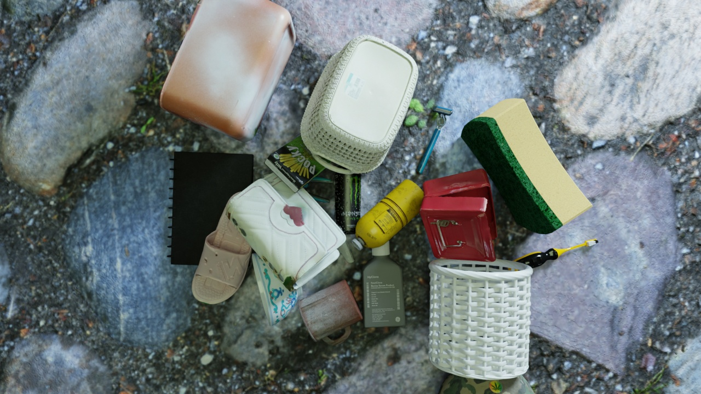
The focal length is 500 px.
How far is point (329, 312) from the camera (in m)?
0.956
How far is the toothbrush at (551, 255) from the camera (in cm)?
103.1
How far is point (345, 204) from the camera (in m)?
0.987
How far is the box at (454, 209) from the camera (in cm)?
95.7
